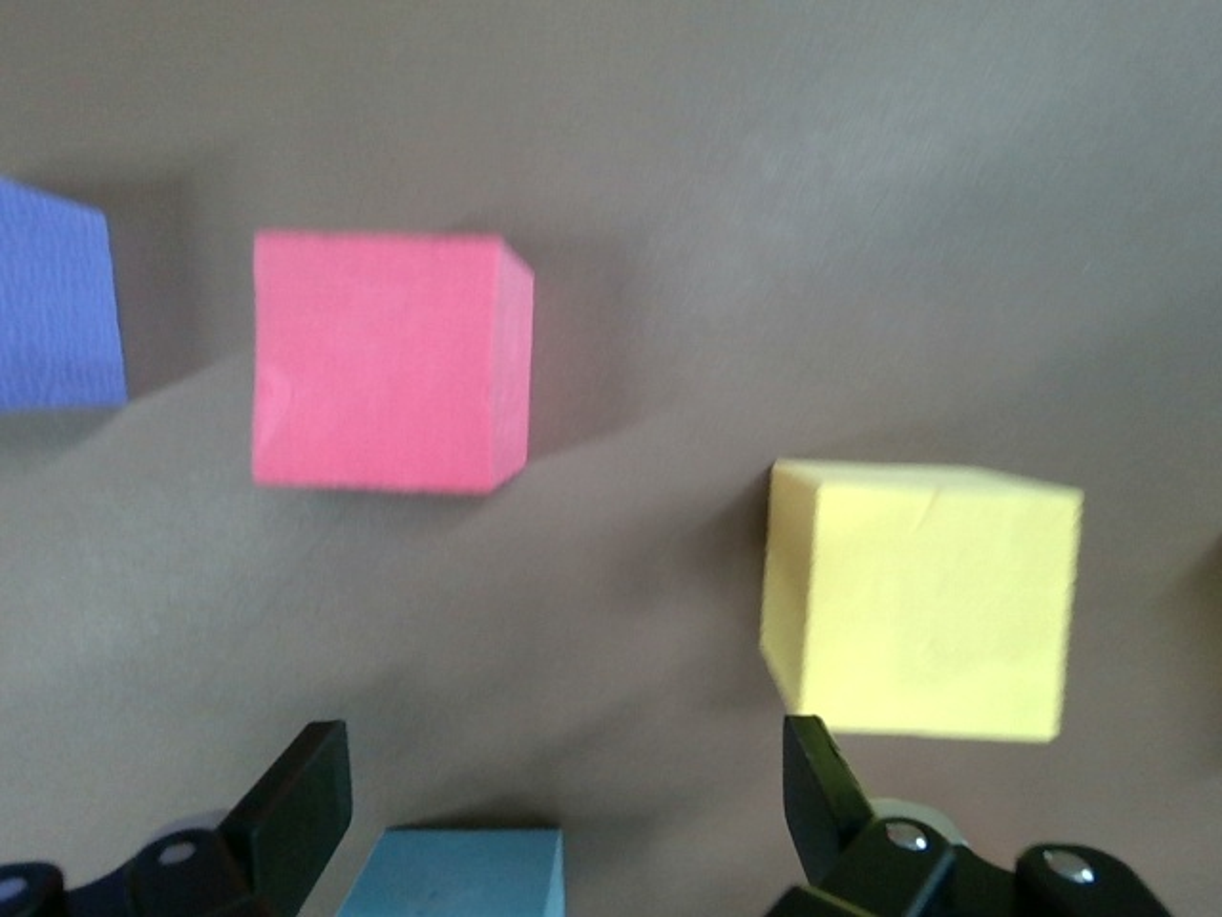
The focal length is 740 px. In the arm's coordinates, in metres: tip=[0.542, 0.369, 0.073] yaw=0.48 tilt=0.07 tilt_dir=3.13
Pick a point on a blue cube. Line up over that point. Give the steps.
Blue cube: pixel (62, 352)
Going straight down, the gripper lands at: (595, 627)
Offset right in the image ≈ -0.151 m
Offset up in the image ≈ 0.090 m
Image right, in the arm's axes = (cos(yaw), sin(yaw)) = (cos(0.48), sin(0.48)) = (0.887, 0.462)
Image up, in the arm's axes = (-sin(yaw), cos(yaw)) = (-0.462, 0.887)
Move = offset right × image right + offset up × image up = -0.151 × (0.887, 0.462) + 0.090 × (-0.462, 0.887) = (-0.176, 0.010) m
Goal = tip + move = (0.542, 0.369) + (-0.176, 0.010) = (0.366, 0.379) m
Distance to move = √((-0.176)² + 0.010²) = 0.176 m
Lined up to begin with (within 0.02 m)? 0.176 ≥ 0.02, so no
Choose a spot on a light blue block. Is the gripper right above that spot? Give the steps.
Light blue block: pixel (430, 870)
Going straight down, the gripper lands at: (595, 627)
Offset right in the image ≈ -0.052 m
Offset up in the image ≈ -0.073 m
Image right, in the arm's axes = (cos(yaw), sin(yaw)) = (cos(0.48), sin(0.48)) = (0.887, 0.462)
Image up, in the arm's axes = (-sin(yaw), cos(yaw)) = (-0.462, 0.887)
Move = offset right × image right + offset up × image up = -0.052 × (0.887, 0.462) + (-0.073) × (-0.462, 0.887) = (-0.012, -0.089) m
Goal = tip + move = (0.542, 0.369) + (-0.012, -0.089) = (0.530, 0.280) m
Distance to move = √((-0.012)² + (-0.089)²) = 0.090 m
Lined up (within 0.02 m)? 0.090 ≥ 0.02, so no
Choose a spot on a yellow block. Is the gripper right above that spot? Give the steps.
Yellow block: pixel (919, 583)
Going straight down, the gripper lands at: (595, 627)
Offset right in the image ≈ 0.082 m
Offset up in the image ≈ 0.028 m
Image right, in the arm's axes = (cos(yaw), sin(yaw)) = (cos(0.48), sin(0.48)) = (0.887, 0.462)
Image up, in the arm's axes = (-sin(yaw), cos(yaw)) = (-0.462, 0.887)
Move = offset right × image right + offset up × image up = 0.082 × (0.887, 0.462) + 0.028 × (-0.462, 0.887) = (0.060, 0.063) m
Goal = tip + move = (0.542, 0.369) + (0.060, 0.063) = (0.602, 0.432) m
Distance to move = √(0.060² + 0.063²) = 0.087 m
Lined up (within 0.02 m)? 0.087 ≥ 0.02, so no
